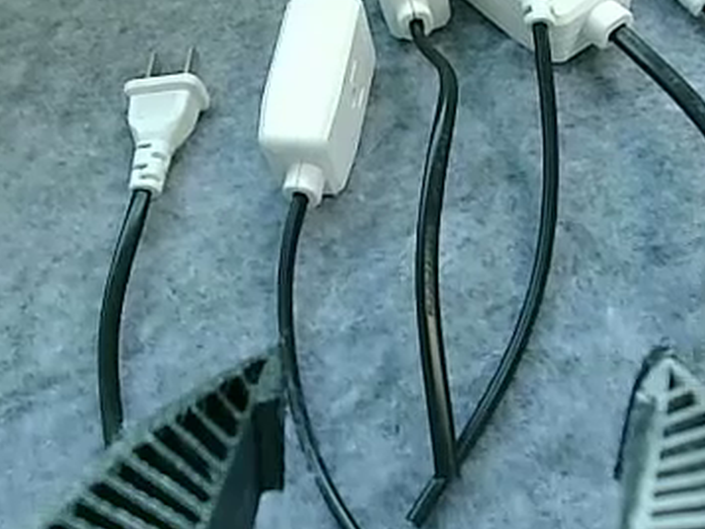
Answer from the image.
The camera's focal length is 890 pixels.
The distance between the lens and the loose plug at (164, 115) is 25 centimetres.
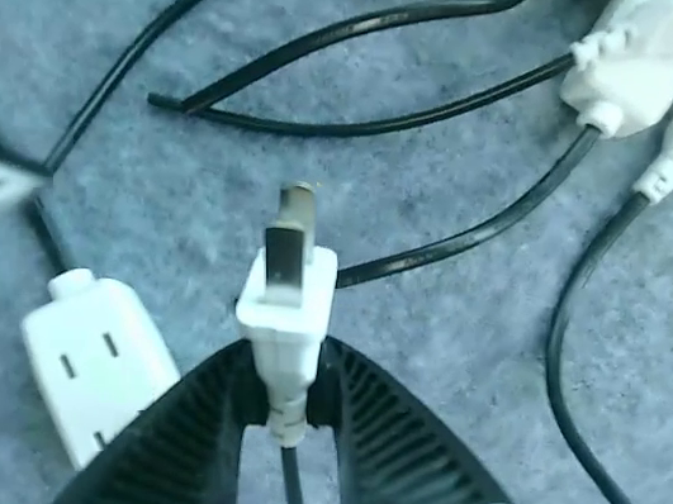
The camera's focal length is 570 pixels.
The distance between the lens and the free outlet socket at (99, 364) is 15 centimetres.
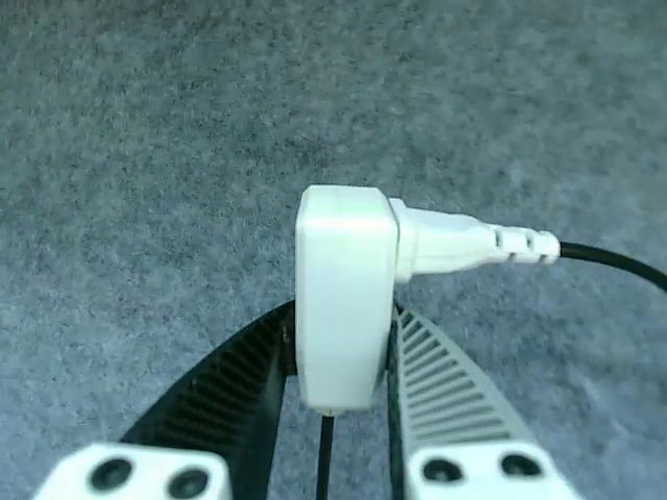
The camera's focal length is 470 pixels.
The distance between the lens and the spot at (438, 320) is 16 centimetres.
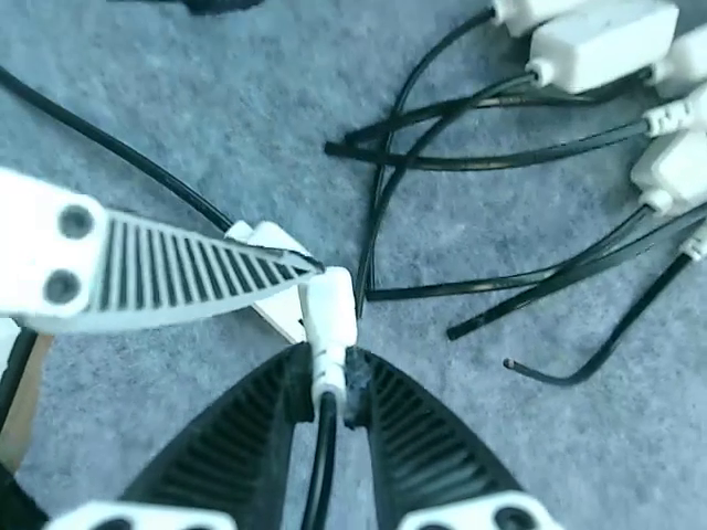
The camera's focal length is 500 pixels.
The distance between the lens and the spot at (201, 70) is 20 centimetres.
